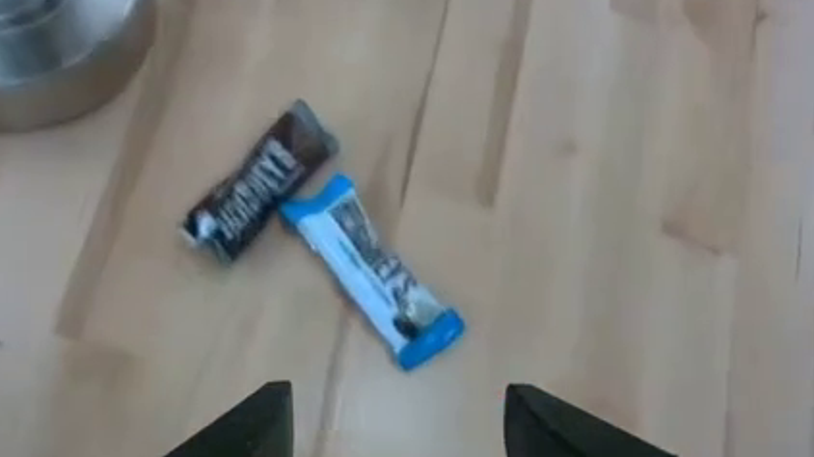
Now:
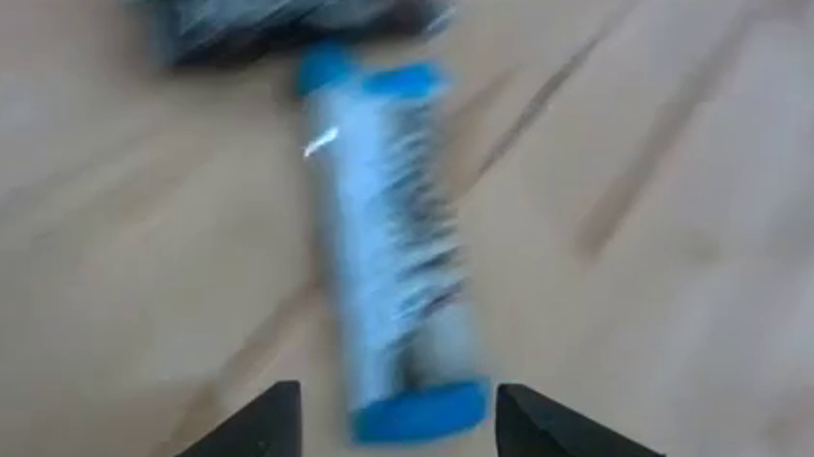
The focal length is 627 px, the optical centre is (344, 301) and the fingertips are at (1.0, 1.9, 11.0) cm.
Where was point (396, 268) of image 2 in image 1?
[375, 285]
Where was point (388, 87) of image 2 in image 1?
[327, 198]
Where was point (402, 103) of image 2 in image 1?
[336, 206]
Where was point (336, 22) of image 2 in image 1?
[282, 190]
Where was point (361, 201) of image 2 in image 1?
[342, 263]
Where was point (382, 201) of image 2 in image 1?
[352, 259]
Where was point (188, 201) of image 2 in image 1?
[271, 309]
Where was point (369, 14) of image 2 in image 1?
[296, 174]
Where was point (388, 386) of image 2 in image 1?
[404, 338]
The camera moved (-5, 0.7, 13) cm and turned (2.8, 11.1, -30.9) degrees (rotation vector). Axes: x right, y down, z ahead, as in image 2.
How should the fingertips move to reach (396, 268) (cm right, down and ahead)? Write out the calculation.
Same point in image 1: (375, 285)
Lens distortion: small
Corrected for the turn = (375, 285) rotated by (-2.8, -11.1, 30.9) degrees = (254, 300)
Shift in x = 254 - 396 = -142 px
Pixels from centre = 254 - 344 = -90 px
Depth = (focal length × move right - pixels from centre × move ahead) / shift = (627 × (-5) - (-90) × 13) / (-142) = (-3135 - (-1170)) / (-142) = -1965 / (-142) = 13.8 cm
Right of the camera = (x - centre x) × depth / focal length = (396 - 344) × 13.8 / 627 = 1.1 cm
Down from the camera = (y - centre y) × depth / focal length = (268 - 301) × 13.8 / 627 = -0.7 cm
From the fingertips = (right, down, depth) - fingertips = (1.1, -0.7, 13.8) - (1.0, 1.9, 11.0) = (0.1, -2.6, 2.8) cm
Is that point where the fingertips would close? no
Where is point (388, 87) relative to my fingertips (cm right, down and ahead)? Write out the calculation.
Same point in image 1: (327, 198)
Lens distortion: small
Corrected for the turn = (327, 198) rotated by (-2.8, -11.1, 30.9) degrees = (258, 200)
Shift in x = 258 - 388 = -130 px
Pixels from centre = 258 - 344 = -86 px
Depth = (focal length × move right - pixels from centre × move ahead) / shift = (627 × (-5) - (-86) × 13) / (-130) = (-3135 - (-1118)) / (-130) = -2017 / (-130) = 15.5 cm
Right of the camera = (x - centre x) × depth / focal length = (388 - 344) × 15.5 / 627 = 1.1 cm
Down from the camera = (y - centre y) × depth / focal length = (87 - 301) × 15.5 / 627 = -5.3 cm
From the fingertips = (right, down, depth) - fingertips = (1.1, -5.3, 15.5) - (1.0, 1.9, 11.0) = (0.1, -7.2, 4.5) cm
Is that point where the fingertips would close? no
